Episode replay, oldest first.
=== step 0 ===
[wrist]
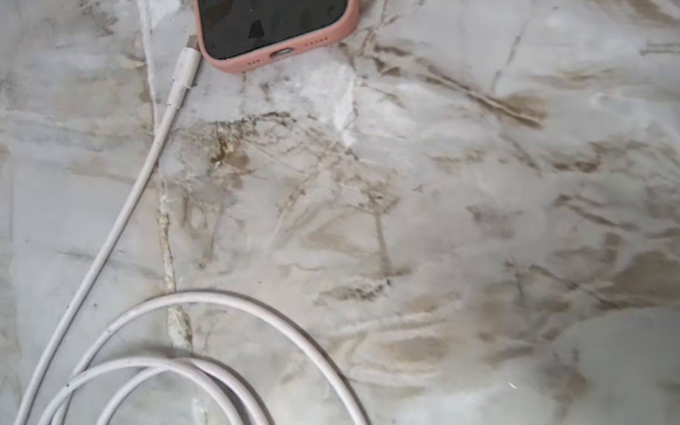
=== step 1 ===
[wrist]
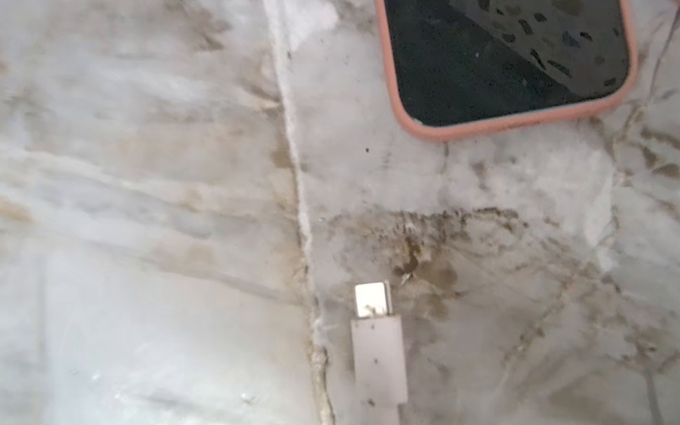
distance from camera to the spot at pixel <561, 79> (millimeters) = 138
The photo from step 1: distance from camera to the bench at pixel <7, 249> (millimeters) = 160
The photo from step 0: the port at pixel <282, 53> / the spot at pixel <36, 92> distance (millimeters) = 134
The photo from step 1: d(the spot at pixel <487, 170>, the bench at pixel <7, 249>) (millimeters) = 149
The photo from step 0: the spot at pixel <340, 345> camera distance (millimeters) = 197
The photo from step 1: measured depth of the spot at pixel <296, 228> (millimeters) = 151
